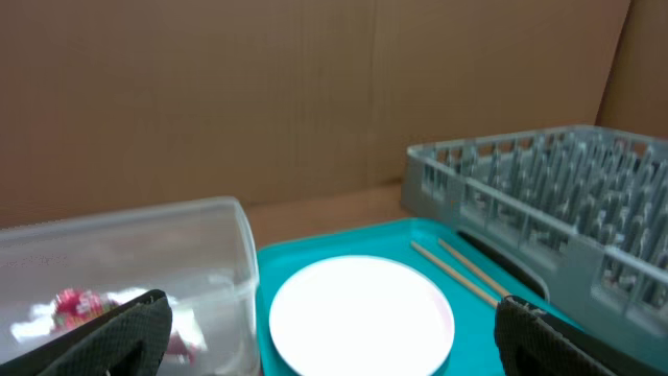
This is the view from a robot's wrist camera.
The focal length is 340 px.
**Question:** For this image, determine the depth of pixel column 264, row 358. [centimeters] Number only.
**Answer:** 31.3

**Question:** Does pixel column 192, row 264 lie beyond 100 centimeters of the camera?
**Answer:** No.

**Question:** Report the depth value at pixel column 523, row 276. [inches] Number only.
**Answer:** 15.9

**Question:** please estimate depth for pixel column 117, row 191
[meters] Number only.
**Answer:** 0.547

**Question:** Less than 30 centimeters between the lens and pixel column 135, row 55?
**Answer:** No.

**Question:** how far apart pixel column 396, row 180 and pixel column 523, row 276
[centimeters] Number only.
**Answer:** 35.5

